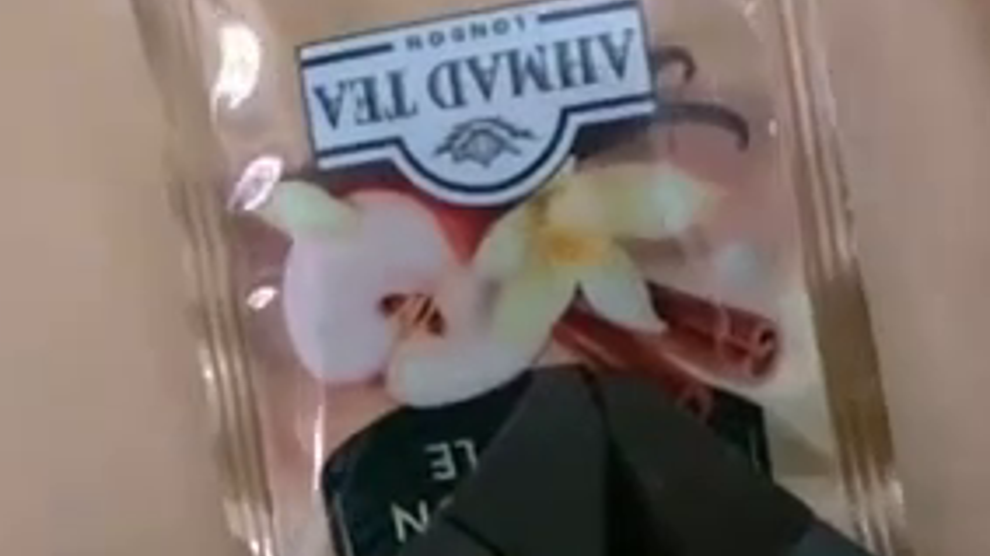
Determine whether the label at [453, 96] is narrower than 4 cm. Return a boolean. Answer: True
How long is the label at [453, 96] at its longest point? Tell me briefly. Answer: It measures roughly 3.3 cm.
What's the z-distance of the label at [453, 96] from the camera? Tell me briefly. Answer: Estimated at 10.7 cm.
